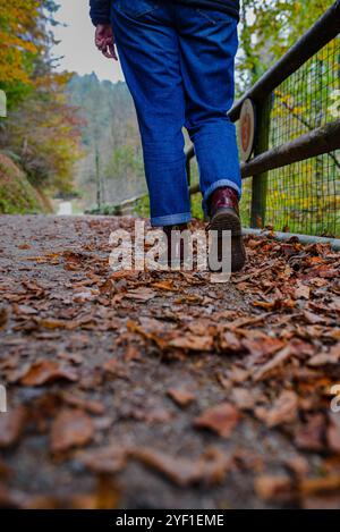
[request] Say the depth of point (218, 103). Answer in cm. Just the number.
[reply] 196
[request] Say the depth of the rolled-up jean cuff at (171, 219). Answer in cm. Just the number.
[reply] 194
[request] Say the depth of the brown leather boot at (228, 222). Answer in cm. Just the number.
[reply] 181
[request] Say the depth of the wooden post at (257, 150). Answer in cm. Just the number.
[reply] 314
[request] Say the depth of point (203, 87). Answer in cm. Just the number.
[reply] 194
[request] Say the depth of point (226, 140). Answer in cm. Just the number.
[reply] 195
